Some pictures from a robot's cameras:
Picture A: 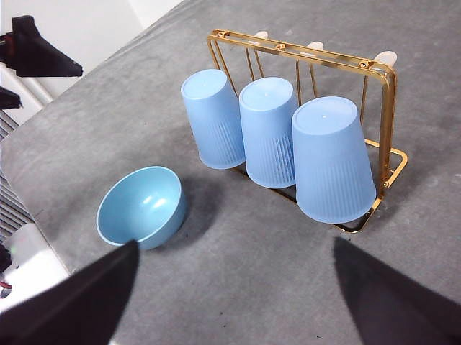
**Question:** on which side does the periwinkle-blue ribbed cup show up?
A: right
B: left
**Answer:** A

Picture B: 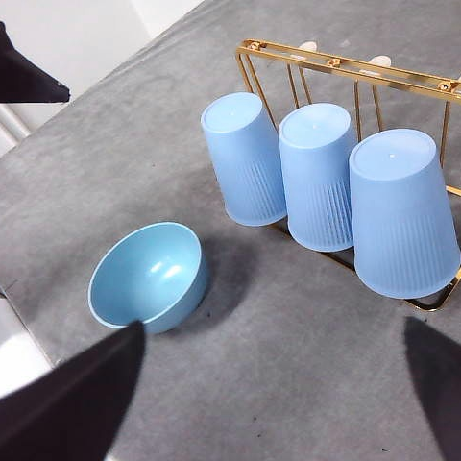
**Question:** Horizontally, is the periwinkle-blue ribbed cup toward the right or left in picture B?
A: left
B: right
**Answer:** B

